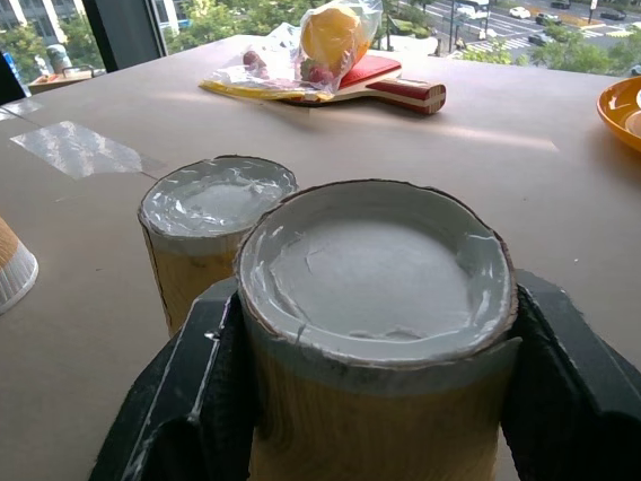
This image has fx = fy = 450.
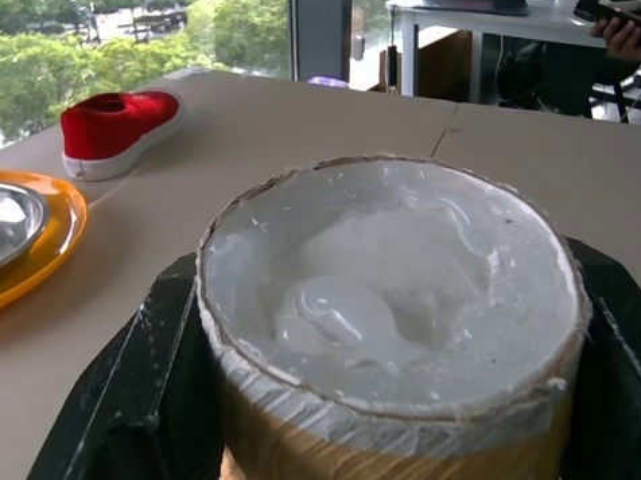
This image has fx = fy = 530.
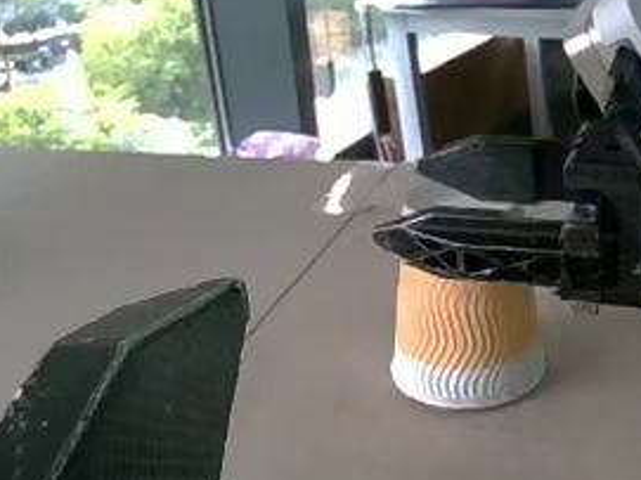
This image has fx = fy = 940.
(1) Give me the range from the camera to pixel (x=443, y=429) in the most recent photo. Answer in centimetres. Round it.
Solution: 39 centimetres
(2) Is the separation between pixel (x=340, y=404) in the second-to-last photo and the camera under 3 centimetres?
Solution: nope
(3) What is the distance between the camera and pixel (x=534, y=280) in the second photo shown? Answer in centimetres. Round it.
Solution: 7 centimetres
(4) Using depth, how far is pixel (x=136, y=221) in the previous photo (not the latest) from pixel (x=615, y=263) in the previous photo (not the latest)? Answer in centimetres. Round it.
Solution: 38 centimetres
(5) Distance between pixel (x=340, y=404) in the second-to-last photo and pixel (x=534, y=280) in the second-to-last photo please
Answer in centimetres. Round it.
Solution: 3 centimetres
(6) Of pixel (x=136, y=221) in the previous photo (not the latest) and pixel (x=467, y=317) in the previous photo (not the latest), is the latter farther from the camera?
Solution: nope
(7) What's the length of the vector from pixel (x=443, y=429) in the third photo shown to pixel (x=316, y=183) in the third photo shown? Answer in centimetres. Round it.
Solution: 33 centimetres
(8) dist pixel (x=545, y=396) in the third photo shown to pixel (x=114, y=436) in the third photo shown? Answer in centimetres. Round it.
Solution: 35 centimetres
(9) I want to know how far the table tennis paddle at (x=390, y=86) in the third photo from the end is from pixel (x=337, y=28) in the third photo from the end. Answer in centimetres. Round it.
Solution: 9 centimetres
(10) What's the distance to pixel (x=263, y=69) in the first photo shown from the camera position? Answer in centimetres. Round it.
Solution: 53 centimetres
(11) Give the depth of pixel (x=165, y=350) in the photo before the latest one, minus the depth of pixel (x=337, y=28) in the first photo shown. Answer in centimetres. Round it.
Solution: -40 centimetres
